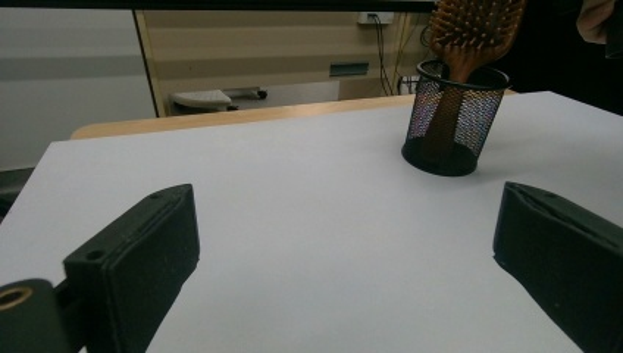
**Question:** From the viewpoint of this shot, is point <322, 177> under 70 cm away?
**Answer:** yes

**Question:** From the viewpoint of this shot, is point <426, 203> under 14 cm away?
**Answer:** no

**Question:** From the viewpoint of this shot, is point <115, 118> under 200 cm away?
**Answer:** yes

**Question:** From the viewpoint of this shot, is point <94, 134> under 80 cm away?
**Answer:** yes

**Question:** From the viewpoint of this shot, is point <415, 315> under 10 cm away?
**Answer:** no

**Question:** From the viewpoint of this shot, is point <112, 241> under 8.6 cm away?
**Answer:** yes

